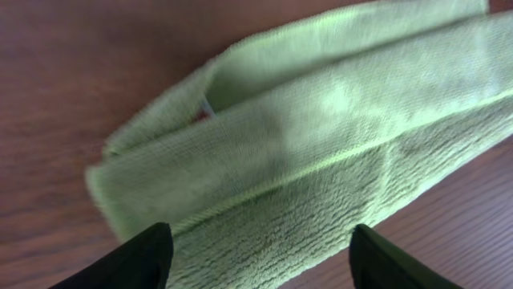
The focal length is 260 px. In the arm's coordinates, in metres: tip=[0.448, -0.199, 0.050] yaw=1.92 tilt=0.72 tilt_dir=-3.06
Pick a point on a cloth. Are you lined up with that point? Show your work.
Cloth: at (358, 96)
Where the gripper would land, going straight down: (238, 228)
Gap right in the picture ≈ 0.066 m
Gap up in the picture ≈ 0.073 m
Picture right, in the arm's axes = (cos(yaw), sin(yaw)) = (cos(1.92), sin(1.92)) = (-0.342, 0.940)
Picture up, in the arm's axes = (-sin(yaw), cos(yaw)) = (-0.940, -0.342)
Move = gap right × picture right + gap up × picture up = 0.066 × (-0.342, 0.940) + 0.073 × (-0.940, -0.342) = (-0.091, 0.037) m
Goal = tip + move = (0.448, -0.199) + (-0.091, 0.037) = (0.357, -0.162) m
Distance to move = √((-0.091)² + 0.037²) = 0.098 m
Lined up (within 0.02 m)? 0.098 ≥ 0.02, so no
